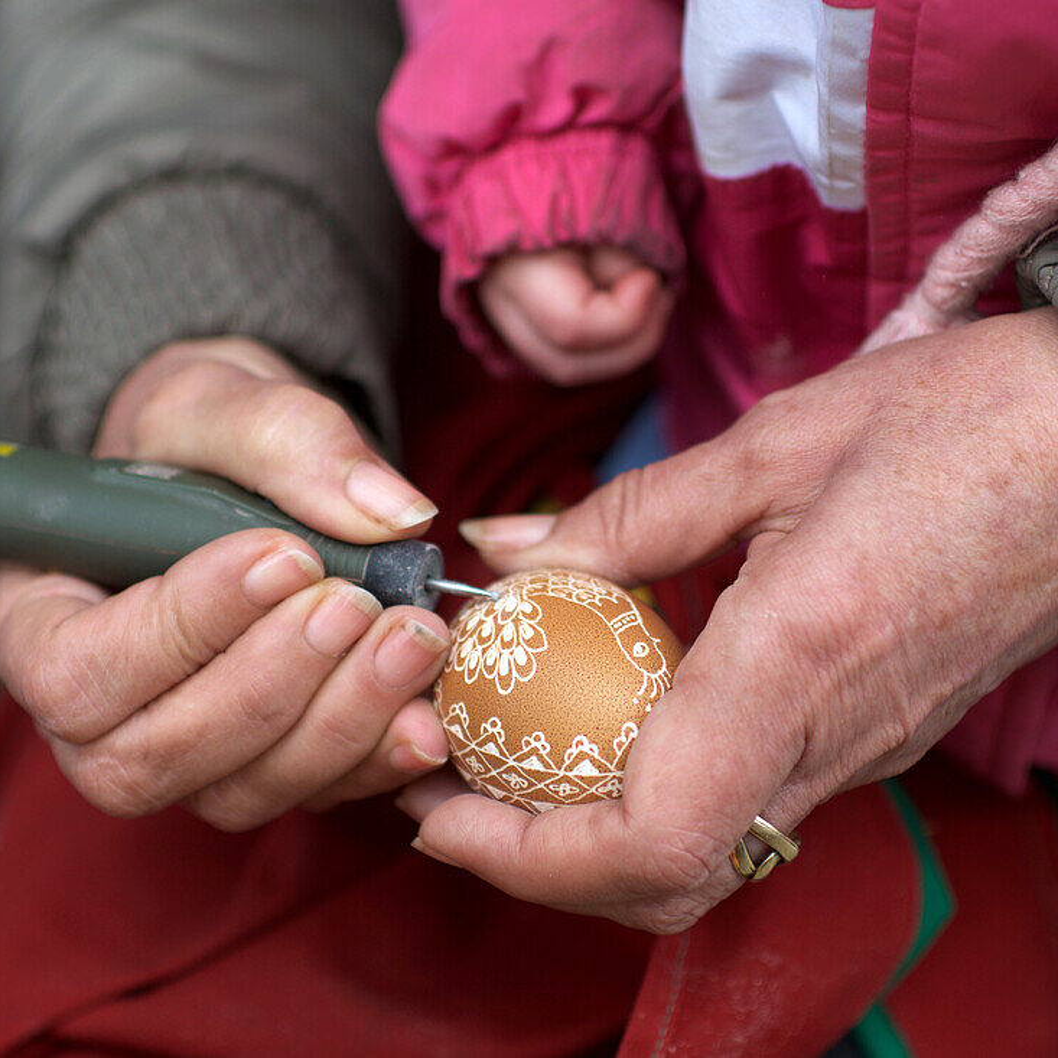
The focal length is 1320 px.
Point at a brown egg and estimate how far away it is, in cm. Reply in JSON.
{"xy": [552, 687], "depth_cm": 23.2}
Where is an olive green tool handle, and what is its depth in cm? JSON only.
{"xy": [48, 505], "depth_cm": 25.3}
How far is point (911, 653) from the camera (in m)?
0.214
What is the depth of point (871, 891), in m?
0.241
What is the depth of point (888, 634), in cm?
21.1
